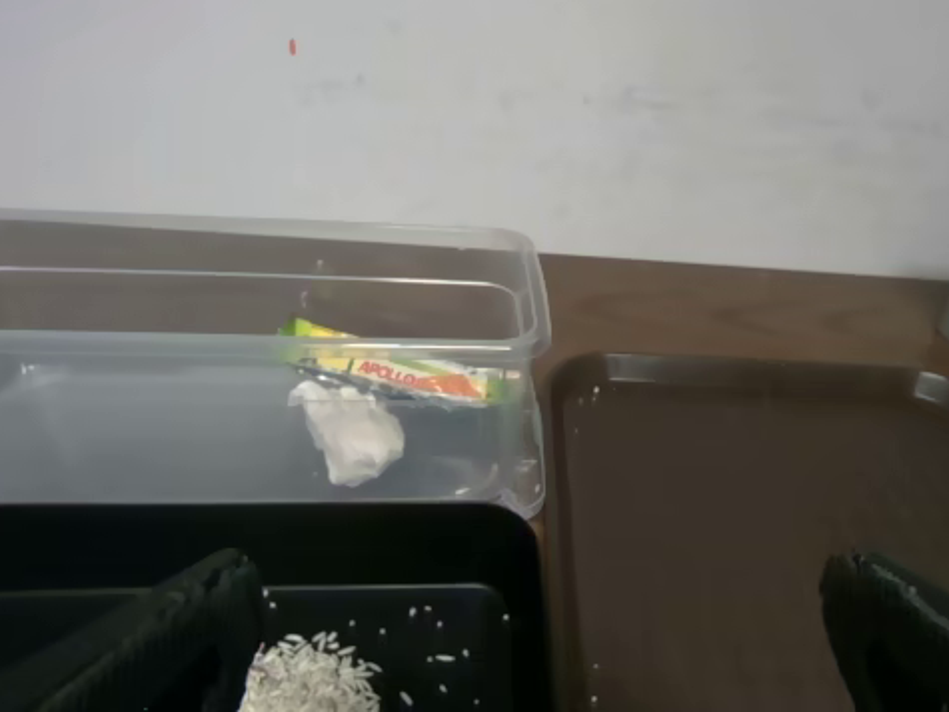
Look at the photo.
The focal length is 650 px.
To be in line with the black tray at (12,573), the fingertips should slide 21.8 cm to the left.
